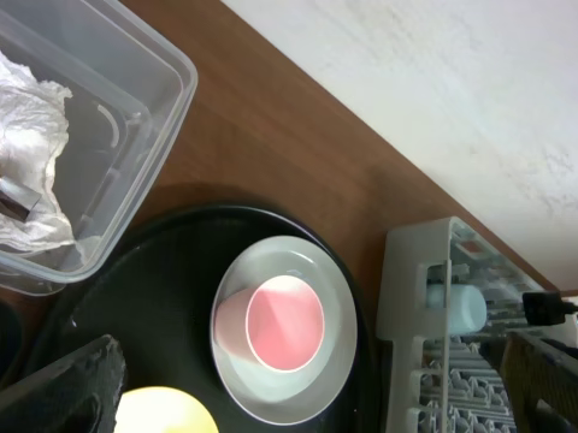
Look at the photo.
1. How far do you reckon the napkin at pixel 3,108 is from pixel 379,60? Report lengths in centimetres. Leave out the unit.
41.5
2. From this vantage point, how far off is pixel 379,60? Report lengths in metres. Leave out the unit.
0.512
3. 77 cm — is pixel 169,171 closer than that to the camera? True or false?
True.
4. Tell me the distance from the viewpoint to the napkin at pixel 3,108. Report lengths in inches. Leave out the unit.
10.8
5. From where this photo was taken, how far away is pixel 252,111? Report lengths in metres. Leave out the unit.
0.478
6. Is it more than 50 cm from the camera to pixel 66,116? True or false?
False.
